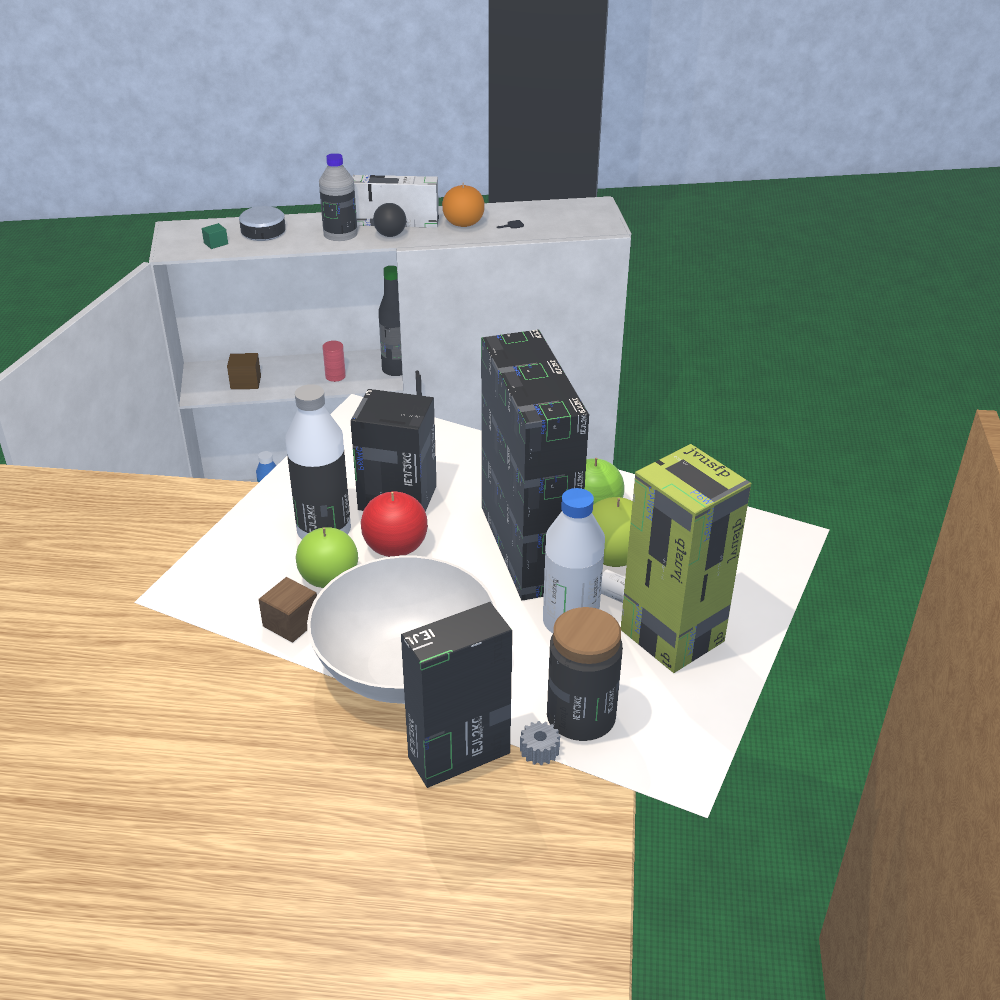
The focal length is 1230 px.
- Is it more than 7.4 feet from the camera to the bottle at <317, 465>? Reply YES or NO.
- NO
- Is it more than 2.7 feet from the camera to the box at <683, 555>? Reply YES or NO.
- YES
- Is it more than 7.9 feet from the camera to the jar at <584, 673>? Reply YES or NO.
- NO
